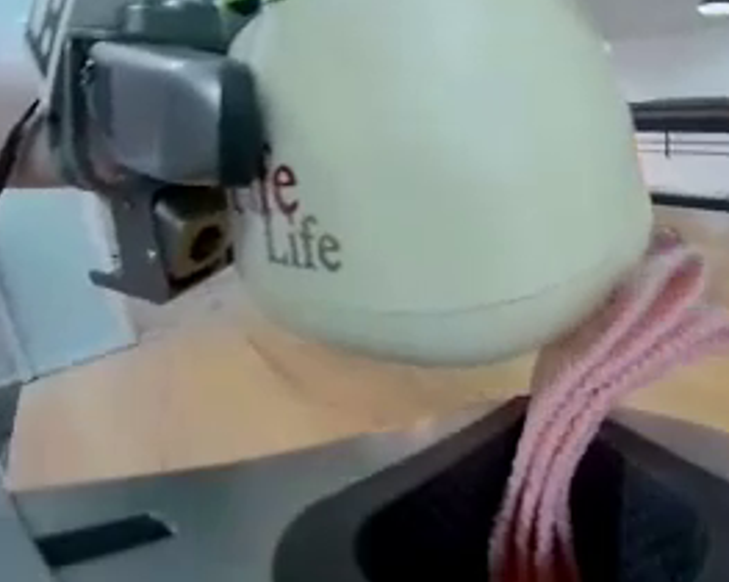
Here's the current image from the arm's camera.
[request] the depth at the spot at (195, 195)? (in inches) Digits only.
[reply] 7
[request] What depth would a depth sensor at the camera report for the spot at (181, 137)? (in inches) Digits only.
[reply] 4
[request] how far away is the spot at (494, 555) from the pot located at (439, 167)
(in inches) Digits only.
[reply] 4
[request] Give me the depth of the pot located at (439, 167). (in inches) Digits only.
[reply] 3
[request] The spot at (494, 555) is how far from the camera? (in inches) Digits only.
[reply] 4
